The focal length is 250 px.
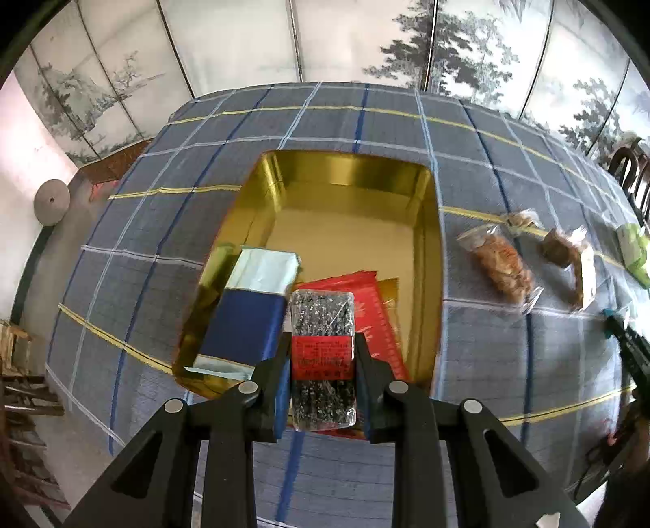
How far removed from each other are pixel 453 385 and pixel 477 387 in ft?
0.08

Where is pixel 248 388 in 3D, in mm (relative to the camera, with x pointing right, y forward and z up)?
(-26, 77, -38)

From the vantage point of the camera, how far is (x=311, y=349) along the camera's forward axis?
3.96 inches

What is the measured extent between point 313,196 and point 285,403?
0.740ft

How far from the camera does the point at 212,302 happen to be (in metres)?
0.19

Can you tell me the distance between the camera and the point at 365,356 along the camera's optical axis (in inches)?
3.86

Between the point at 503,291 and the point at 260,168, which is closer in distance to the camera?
the point at 503,291

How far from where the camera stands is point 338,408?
95mm

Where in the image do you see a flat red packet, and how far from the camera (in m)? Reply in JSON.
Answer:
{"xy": [376, 313], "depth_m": 0.170}

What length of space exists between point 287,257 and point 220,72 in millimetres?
1053

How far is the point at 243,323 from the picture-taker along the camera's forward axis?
17.2cm

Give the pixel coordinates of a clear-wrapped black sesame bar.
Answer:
(323, 321)

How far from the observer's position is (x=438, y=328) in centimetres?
14.8

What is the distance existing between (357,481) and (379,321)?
0.430 ft

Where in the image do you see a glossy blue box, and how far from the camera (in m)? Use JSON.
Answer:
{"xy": [244, 321], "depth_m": 0.173}

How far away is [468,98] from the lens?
68.4 cm

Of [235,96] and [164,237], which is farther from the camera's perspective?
[235,96]

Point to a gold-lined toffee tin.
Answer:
(425, 244)

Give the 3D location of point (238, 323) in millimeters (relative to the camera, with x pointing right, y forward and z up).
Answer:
(-62, 171, -34)

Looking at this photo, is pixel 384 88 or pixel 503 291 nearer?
pixel 503 291

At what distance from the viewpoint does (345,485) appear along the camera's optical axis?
14.4 centimetres

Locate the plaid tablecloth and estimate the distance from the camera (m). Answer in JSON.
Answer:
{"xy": [488, 171], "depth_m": 0.278}
